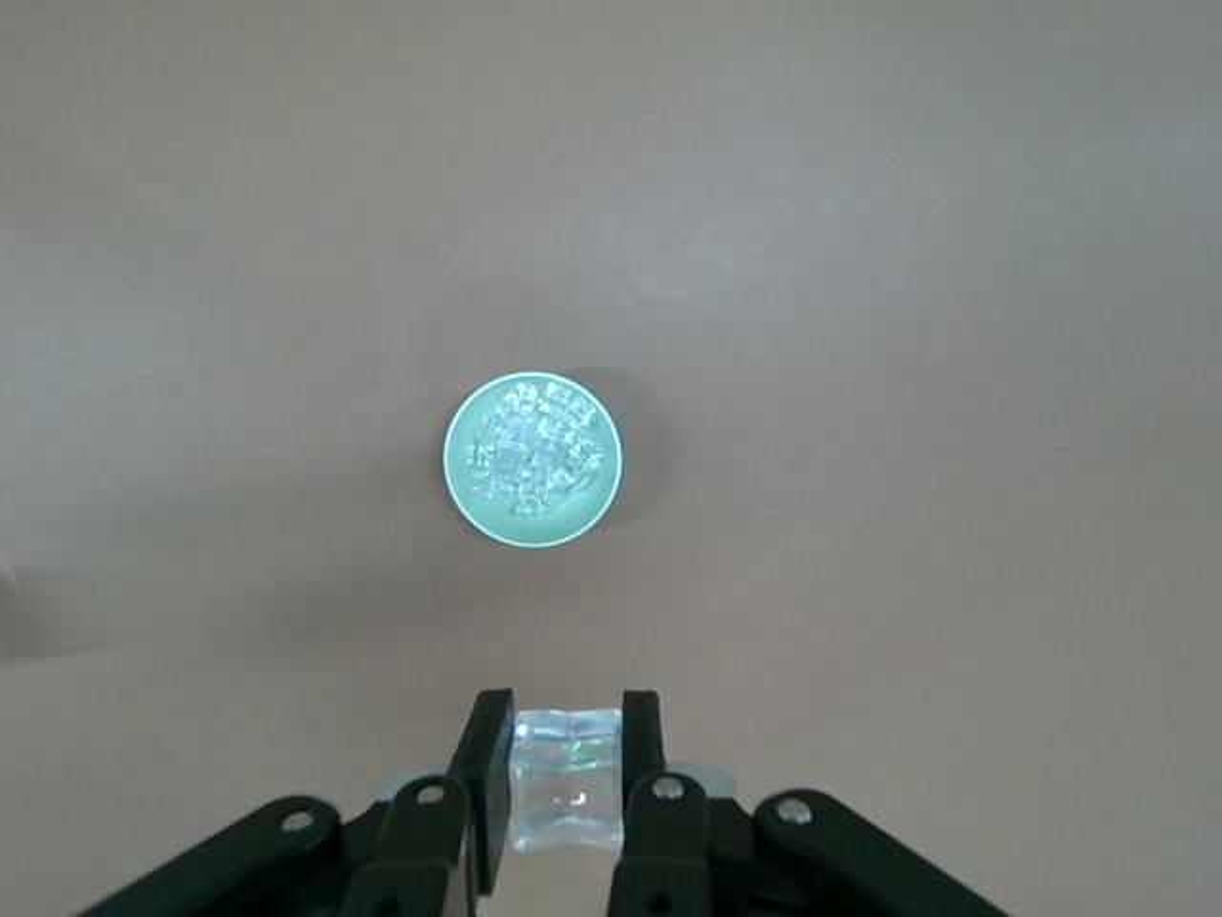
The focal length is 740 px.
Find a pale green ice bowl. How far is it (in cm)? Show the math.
Location: (535, 459)
Edges: (443, 460), (621, 460)
Size in pixels = 621 - 443 = 178 px
Physical size ≈ 13.6 cm
Distance = focal length · physical size / size in pixels = 740 · 13.6 / 178 = 56.5 cm
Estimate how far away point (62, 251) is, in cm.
57.4
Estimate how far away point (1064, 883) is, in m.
0.689
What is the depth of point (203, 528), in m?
0.613
